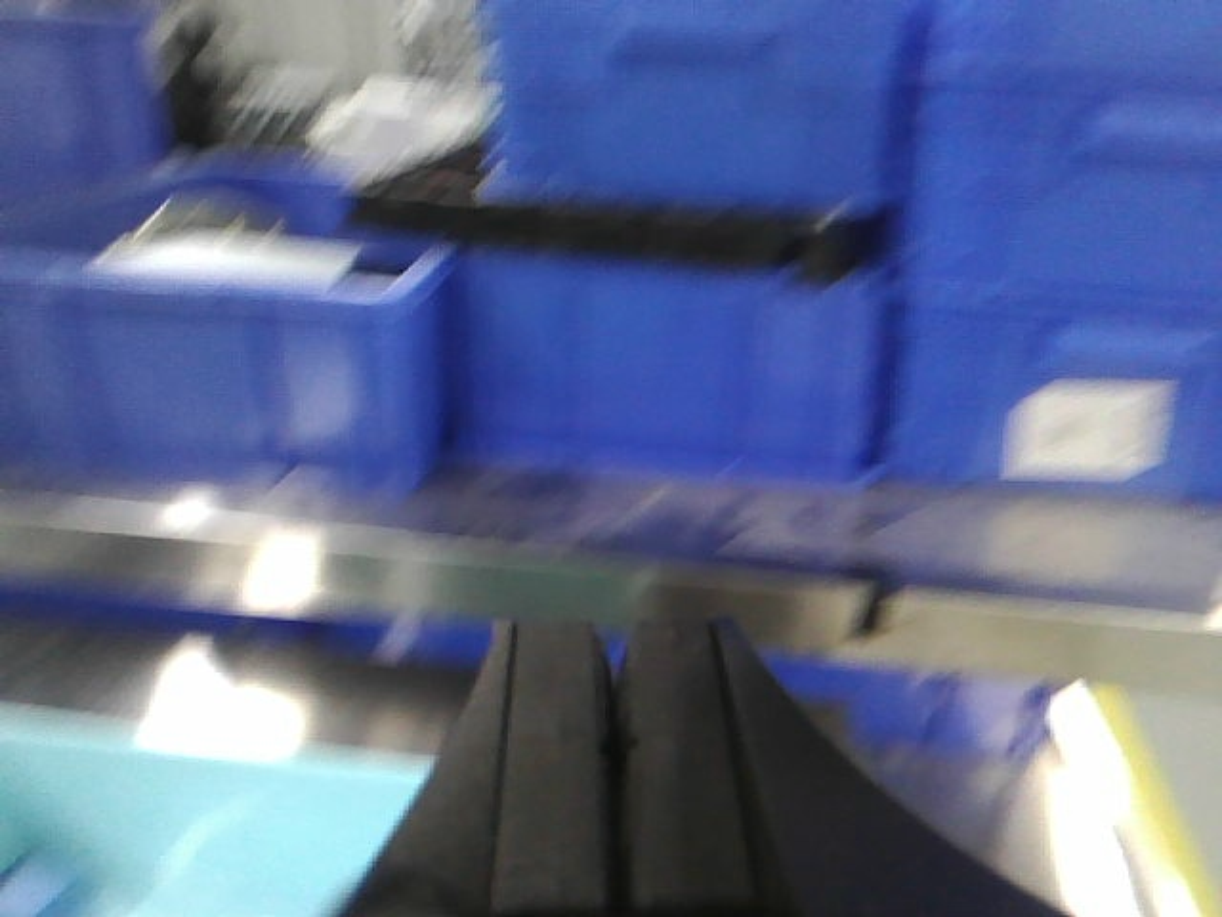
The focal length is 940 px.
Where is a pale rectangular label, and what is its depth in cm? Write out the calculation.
Location: (1089, 430)
Endpoints: (1086, 478), (1088, 378)
Size in pixels = sqrt((1088 - 1086)**2 + (478 - 378)**2) = 100 px
Real size ~ 7.8 cm
Depth = focal length * real size / size in pixels = 940 * 7.8 / 100 = 73.3 cm
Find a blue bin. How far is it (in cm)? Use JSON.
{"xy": [1146, 230], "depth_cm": 63.5}
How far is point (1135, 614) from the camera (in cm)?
57.1
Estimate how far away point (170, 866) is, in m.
0.487
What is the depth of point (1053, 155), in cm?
62.2
